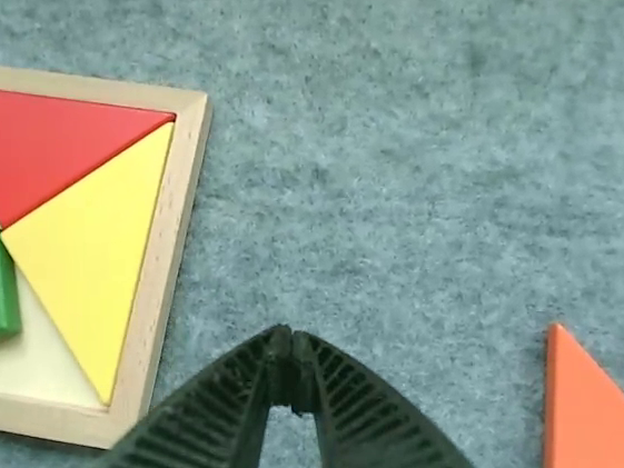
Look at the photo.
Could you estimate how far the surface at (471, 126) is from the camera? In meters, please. It's roughly 0.177 m from the lens.
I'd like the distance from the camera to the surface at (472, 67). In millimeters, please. I'd estimate 182 mm.
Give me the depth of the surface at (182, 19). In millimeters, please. Somewhere near 193 mm.
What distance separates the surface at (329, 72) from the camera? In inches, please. It's roughly 7.3 in from the lens.
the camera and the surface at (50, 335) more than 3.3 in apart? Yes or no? yes
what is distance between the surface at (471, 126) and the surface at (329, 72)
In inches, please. Estimated: 2.1 in.
